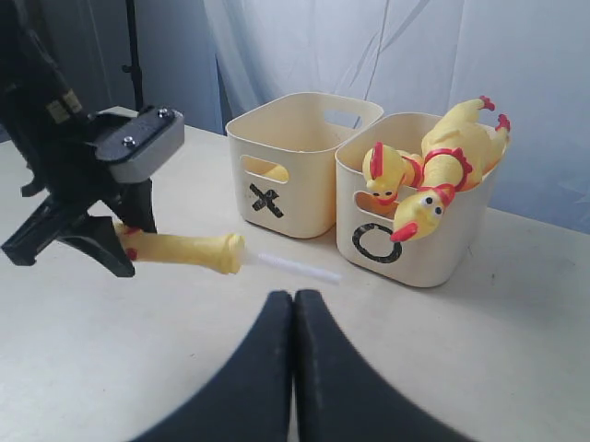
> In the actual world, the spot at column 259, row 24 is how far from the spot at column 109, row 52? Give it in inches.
26.8in
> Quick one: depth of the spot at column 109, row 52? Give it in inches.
58.7in
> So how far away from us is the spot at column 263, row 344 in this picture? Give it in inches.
3.5in
